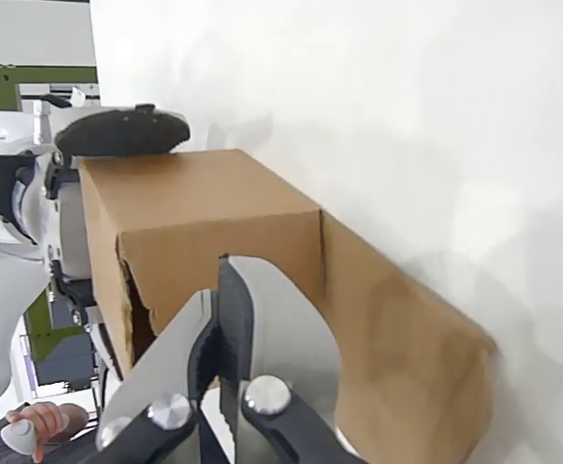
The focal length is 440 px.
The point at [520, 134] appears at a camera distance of 9.8 centimetres.
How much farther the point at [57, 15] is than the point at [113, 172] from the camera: 127.0 centimetres.
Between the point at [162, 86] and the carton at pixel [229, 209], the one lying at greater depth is the point at [162, 86].
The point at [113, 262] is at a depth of 14.7 centimetres.
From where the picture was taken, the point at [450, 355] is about 11.7 centimetres away.
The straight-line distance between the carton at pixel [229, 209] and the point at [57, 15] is 166.0 centimetres.
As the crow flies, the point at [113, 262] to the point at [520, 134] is 12.5 centimetres.
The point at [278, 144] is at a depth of 19.1 centimetres.
